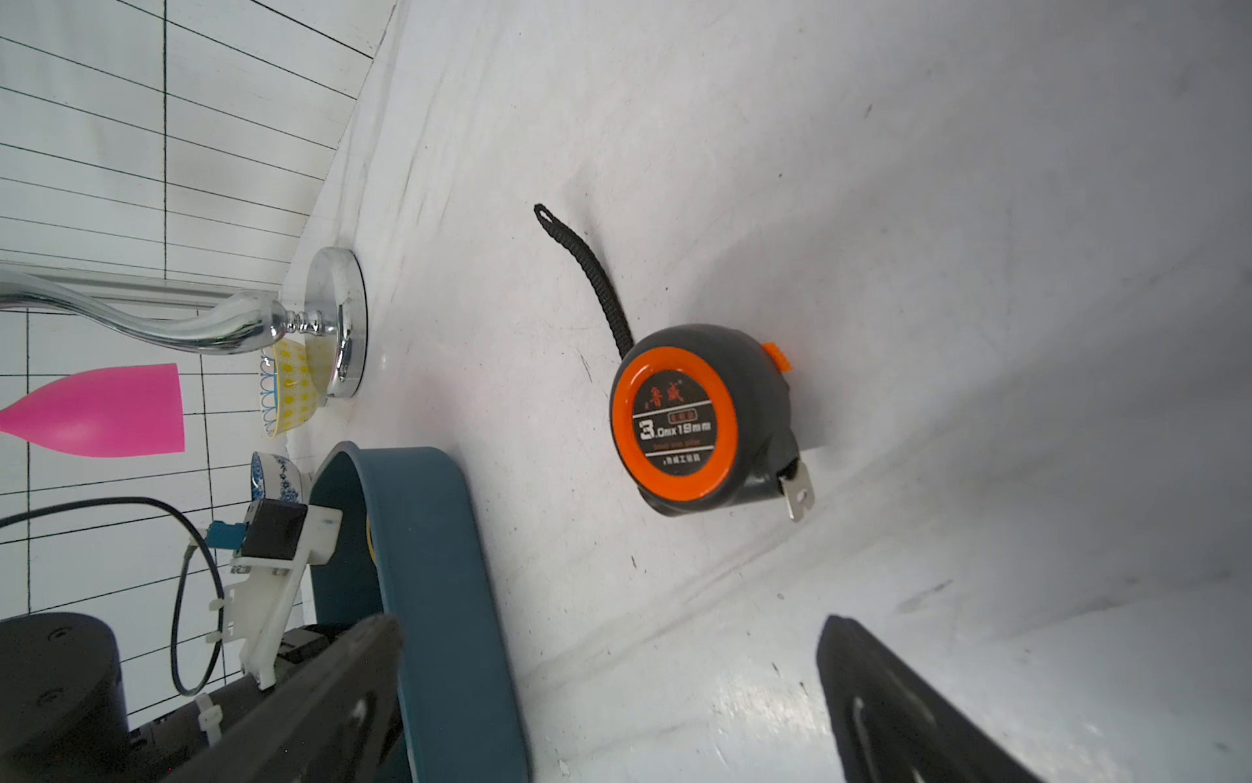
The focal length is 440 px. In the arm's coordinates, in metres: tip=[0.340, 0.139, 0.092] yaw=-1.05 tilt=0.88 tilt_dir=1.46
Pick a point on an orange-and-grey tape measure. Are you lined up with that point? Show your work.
Orange-and-grey tape measure: at (698, 421)
Spot straight below the gripper: (769, 553)
Offset right in the image ≈ -0.005 m
Offset up in the image ≈ 0.044 m
Image right, in the arm's axes = (cos(yaw), sin(yaw)) = (cos(-1.05), sin(-1.05)) = (0.498, -0.867)
Image up, in the arm's axes = (-sin(yaw), cos(yaw)) = (0.867, 0.498)
Move = offset right × image right + offset up × image up = -0.005 × (0.498, -0.867) + 0.044 × (0.867, 0.498) = (0.036, 0.026) m
Goal = tip + move = (0.340, 0.139) + (0.036, 0.026) = (0.376, 0.165) m
Distance to move = √(0.036² + 0.026²) = 0.044 m
Lined up (within 0.02 m)? 0.044 ≥ 0.02, so no
